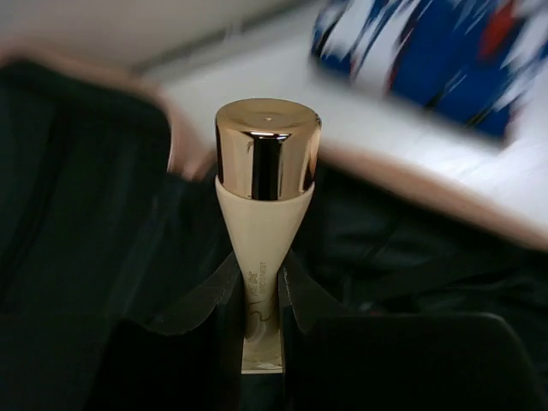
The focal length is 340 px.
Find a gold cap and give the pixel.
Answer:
[267,154]

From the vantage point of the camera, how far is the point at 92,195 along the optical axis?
0.400m

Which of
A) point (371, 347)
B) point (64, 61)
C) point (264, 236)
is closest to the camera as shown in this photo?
point (371, 347)

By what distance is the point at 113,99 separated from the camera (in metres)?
0.398

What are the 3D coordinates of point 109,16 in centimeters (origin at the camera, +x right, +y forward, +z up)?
(-22.3, 44.7, 25.6)

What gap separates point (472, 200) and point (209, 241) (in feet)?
0.818

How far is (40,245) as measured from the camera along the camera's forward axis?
16.81 inches

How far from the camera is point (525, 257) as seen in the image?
266 millimetres

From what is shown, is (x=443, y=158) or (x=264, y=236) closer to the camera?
(x=264, y=236)

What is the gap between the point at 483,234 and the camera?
0.897 feet

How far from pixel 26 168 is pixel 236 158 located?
1.624 feet

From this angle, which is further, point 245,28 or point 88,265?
point 245,28

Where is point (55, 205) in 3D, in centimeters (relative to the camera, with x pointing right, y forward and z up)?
(-28.3, 43.0, 0.4)

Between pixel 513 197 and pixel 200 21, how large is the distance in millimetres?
453

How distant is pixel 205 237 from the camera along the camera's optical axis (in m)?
0.358

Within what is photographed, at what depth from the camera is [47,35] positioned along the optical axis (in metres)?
0.457

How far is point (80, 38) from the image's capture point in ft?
1.544

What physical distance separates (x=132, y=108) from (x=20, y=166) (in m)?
0.204
